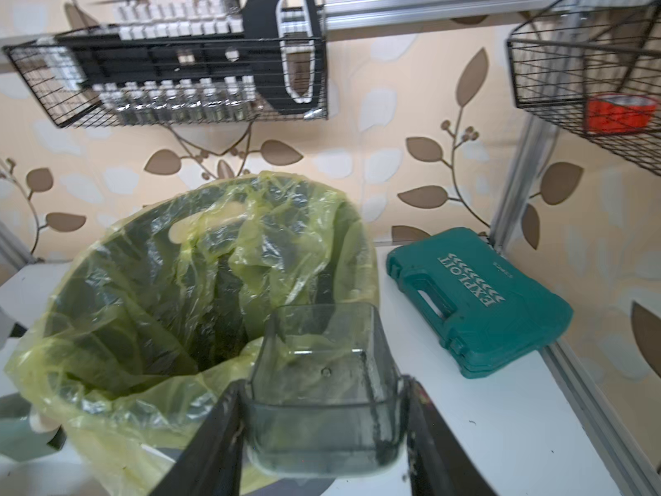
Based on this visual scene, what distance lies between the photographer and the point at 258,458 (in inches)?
3.26

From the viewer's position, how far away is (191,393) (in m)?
0.13

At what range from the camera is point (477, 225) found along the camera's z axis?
64.4 centimetres

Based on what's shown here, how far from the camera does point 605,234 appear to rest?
0.42 metres

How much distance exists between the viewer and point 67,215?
2.016 feet

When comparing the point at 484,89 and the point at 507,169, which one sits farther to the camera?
the point at 507,169

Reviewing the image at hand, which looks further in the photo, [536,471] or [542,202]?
[542,202]

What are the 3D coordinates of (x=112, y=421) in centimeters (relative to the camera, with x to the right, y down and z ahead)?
(-10.1, 7.4, 12.7)

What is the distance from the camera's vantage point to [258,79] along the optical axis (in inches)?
12.96

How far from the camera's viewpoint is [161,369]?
0.22 meters

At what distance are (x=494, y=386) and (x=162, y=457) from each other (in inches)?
16.56

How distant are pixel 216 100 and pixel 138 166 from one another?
0.33 meters

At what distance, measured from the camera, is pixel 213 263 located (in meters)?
0.29

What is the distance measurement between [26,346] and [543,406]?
0.53 meters

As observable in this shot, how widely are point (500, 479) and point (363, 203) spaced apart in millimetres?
458

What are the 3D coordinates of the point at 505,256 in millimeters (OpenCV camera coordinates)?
(401, 18, 648)

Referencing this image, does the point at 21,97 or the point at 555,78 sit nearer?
the point at 555,78
